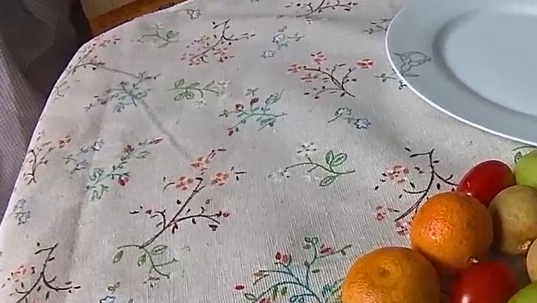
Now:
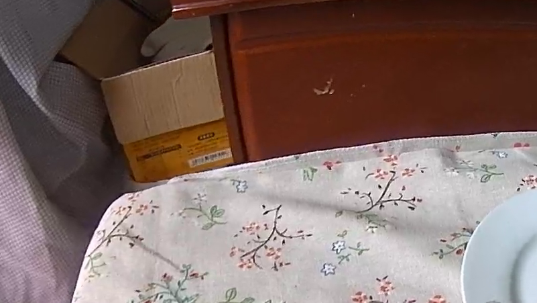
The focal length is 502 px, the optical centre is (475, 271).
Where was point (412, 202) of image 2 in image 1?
[348, 6]
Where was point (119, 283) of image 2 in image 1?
[80, 95]
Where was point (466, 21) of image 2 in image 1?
out of view
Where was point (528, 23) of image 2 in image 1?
out of view
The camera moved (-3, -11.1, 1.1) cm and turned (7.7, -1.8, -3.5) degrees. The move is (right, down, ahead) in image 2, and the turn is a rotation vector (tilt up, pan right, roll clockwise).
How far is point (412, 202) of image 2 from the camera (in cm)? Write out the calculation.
Same point in image 1: (348, 6)
Lens distortion: too large to triangulate
Estimated depth ~ 34.7 cm
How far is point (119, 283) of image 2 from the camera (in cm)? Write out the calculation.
Same point in image 1: (80, 95)
Lens distortion: too large to triangulate
Estimated depth ~ 26.5 cm
